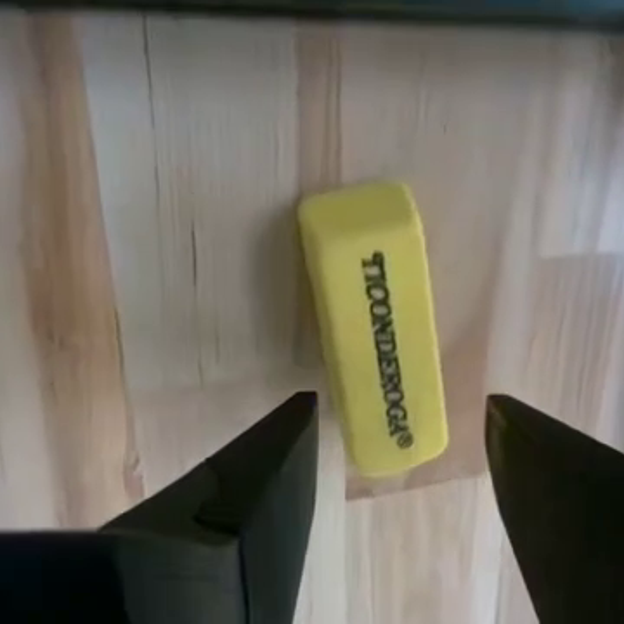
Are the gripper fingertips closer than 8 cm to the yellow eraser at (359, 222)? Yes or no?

Yes

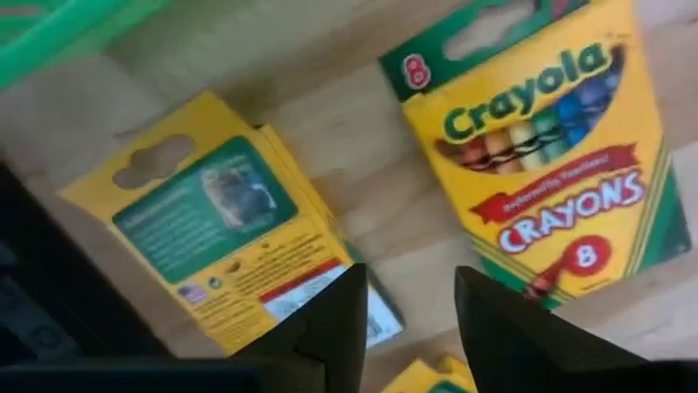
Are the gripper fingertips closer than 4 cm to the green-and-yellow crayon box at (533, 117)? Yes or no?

No

